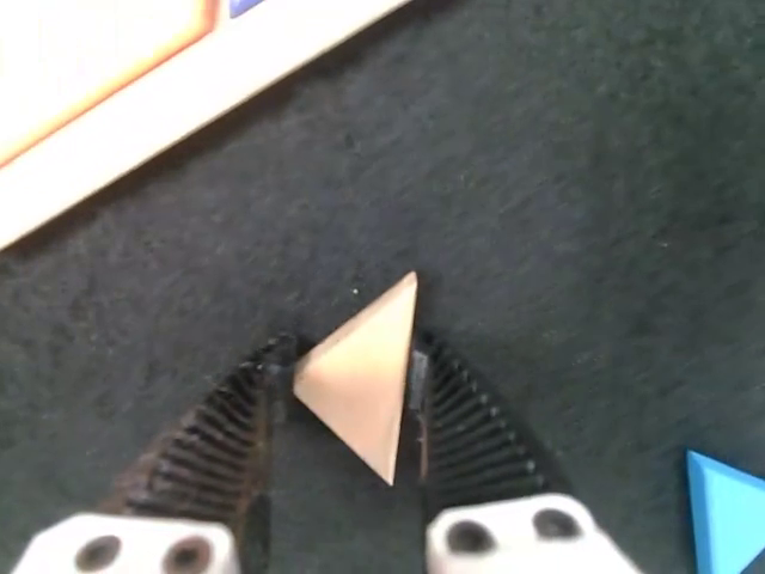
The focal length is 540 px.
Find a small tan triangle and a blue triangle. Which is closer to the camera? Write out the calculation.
Small tan triangle: pixel (359, 383), depth ≈ 11.8 cm
Blue triangle: pixel (730, 504), depth ≈ 14.2 cm
Compare the depths: 11.8 < 14.2
Answer: small tan triangle
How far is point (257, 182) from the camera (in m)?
0.108
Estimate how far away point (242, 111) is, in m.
0.103
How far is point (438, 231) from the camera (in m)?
0.115
